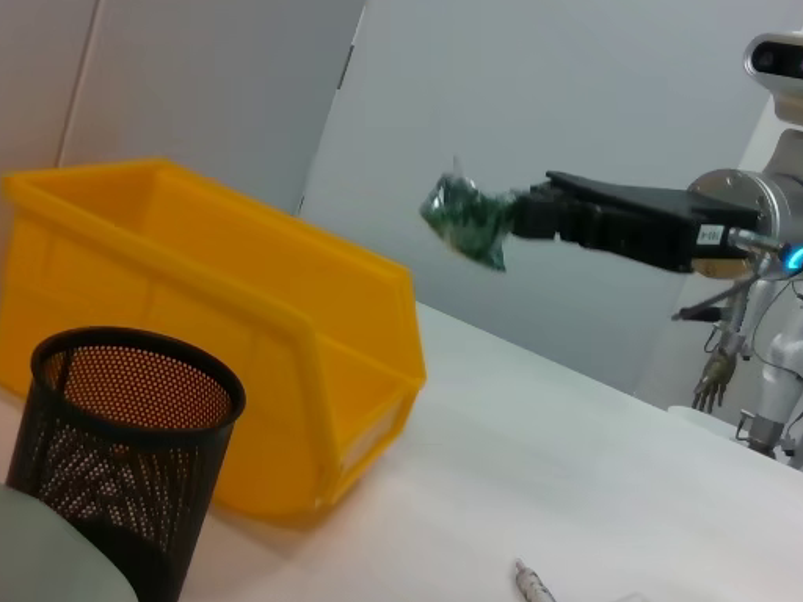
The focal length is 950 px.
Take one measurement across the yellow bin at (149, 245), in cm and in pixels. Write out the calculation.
True span ≈ 23.7 cm
Edge pixels: (11, 247), (401, 426)
Apparent span = √((401 - 11)² + (426 - 247)²) = 429 px
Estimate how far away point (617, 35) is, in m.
0.90
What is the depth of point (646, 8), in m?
0.89
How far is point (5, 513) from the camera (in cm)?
35.3
